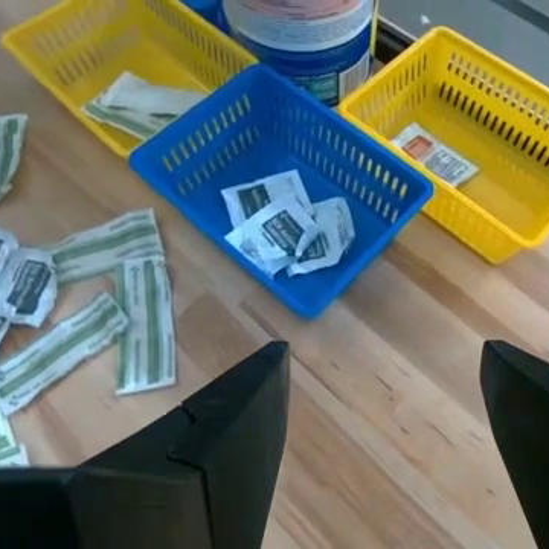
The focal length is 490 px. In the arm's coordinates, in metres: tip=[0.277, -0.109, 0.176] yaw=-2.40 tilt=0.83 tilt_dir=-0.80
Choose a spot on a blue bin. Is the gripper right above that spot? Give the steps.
Blue bin: at (284, 168)
Where the gripper would land: (376, 461)
Error right in the image ≈ -0.064 m
Error up in the image ≈ 0.201 m
Image right, in the arm's axes = (cos(yaw), sin(yaw)) = (cos(-2.40), sin(-2.40)) = (-0.737, -0.675)
Image up, in the arm's axes = (-sin(yaw), cos(yaw)) = (0.675, -0.737)
Move = error right · image right + error up · image up = -0.064 · (-0.737, -0.675) + 0.201 · (0.675, -0.737) = (0.183, -0.105) m
New position = tip + move = (0.277, -0.109) + (0.183, -0.105) = (0.460, -0.214) m
Distance to move = √(0.183² + (-0.105)²) = 0.211 m
Lined up (within 0.02 m)? 0.211 ≥ 0.02, so no
